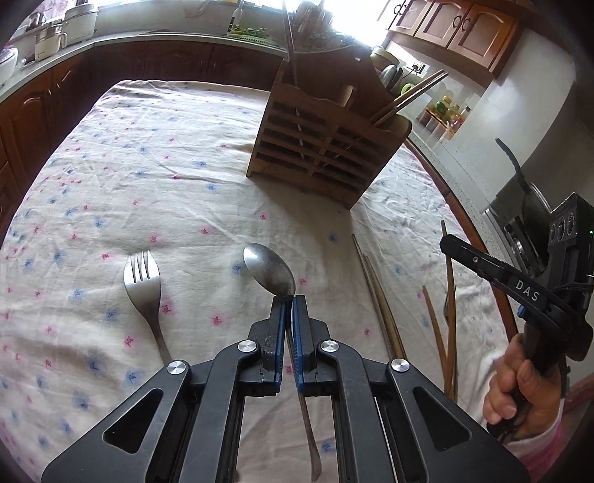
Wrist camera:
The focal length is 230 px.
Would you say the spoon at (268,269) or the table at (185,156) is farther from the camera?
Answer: The table.
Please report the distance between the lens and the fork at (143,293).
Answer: 132 mm.
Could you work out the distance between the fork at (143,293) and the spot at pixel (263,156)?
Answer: 180 mm.
